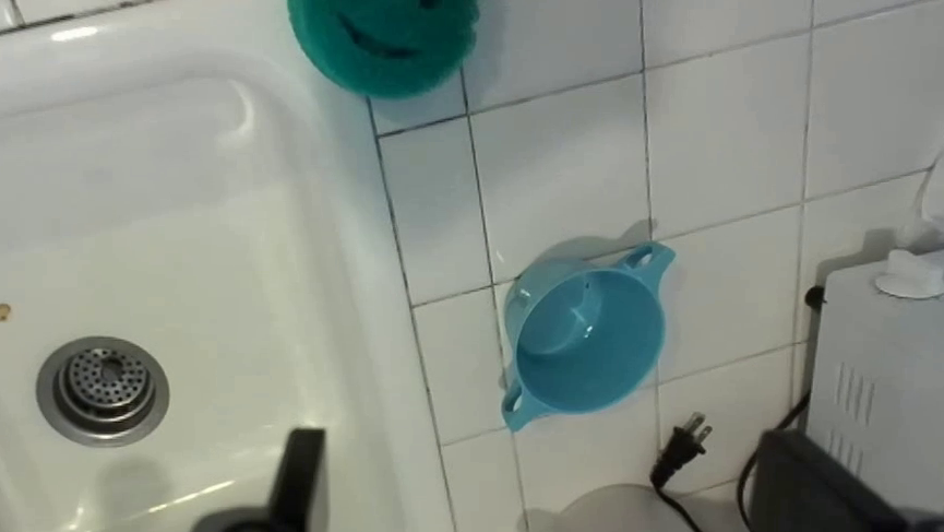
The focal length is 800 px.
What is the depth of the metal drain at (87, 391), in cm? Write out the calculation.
Actual size ≈ 11.1 cm
Opposite edges: (37, 391), (168, 391)
Size in pixels = 168 - 37 = 131 px
Depth = focal length * actual size / size in pixels = 800 * 11.1 / 131 = 67.8 cm
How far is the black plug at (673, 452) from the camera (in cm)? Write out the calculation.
Actual size ≈ 5.7 cm
Opposite edges: (650, 472), (707, 426)
Size in pixels = sqrt((707 - 650)^2 + (472 - 426)^2) = 73 px
Depth = focal length * actual size / size in pixels = 800 * 5.7 / 73 = 62.5 cm
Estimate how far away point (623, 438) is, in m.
0.607
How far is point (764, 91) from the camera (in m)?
0.508
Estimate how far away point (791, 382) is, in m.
0.613
